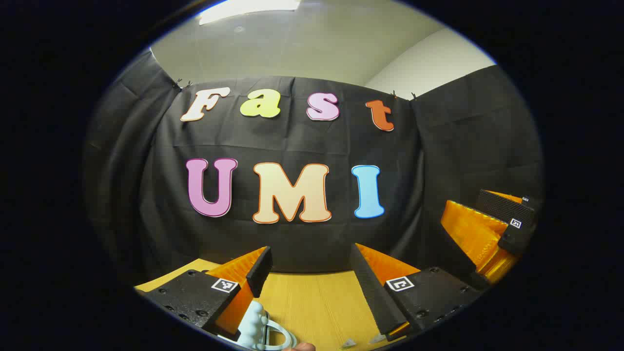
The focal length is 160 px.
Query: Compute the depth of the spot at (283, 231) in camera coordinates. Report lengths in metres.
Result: 0.629
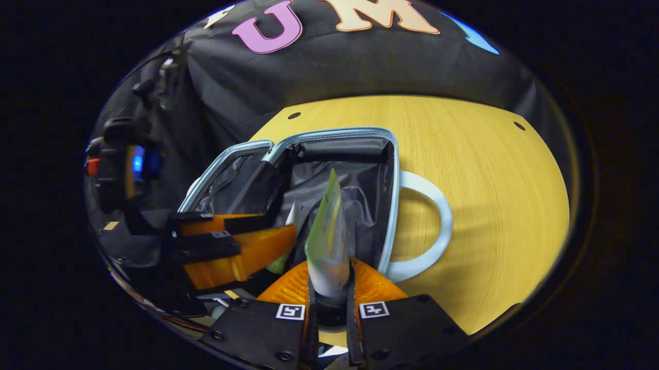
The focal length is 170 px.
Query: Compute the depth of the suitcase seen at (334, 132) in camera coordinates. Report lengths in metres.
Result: 0.288
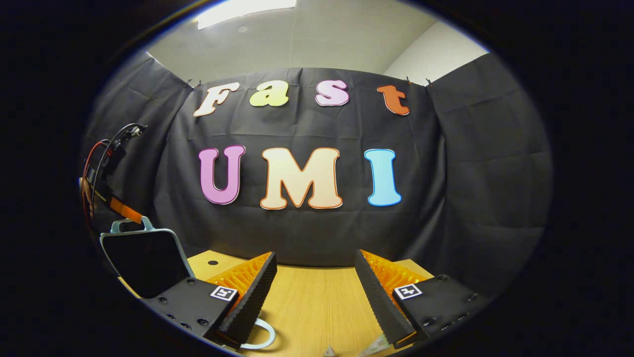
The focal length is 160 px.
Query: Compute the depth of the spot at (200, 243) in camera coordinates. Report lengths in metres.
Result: 0.645
